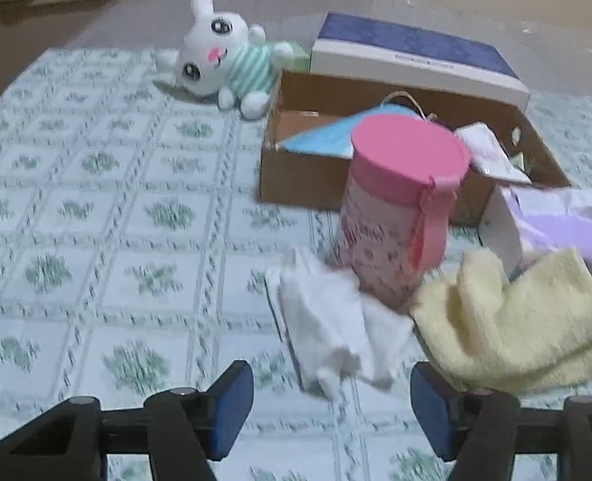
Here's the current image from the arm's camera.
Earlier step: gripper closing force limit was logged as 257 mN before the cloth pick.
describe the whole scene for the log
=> A pink cup with a lid stands in the middle of a green-and-white patterned cover, with a white cloth and a pale yellow cloth in front of it. Behind it are an open cardboard box with a few items inside, a dark blue and white box, and a plush bunny. Two dark gripper fingers show at the bottom edge.
quick q: the spot at pixel (12, 51) farther from cam than the white cloth @ (337, 324)? True or false?
=> True.
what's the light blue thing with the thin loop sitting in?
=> The open cardboard box.
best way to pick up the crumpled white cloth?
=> Pinch a raised fold and lift.
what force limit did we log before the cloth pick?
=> The logged gripper closing force limit was 257 mN.
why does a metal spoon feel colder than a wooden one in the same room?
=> Metal conducts heat away from your hand faster than wood does, so it feels colder at the same temperature.
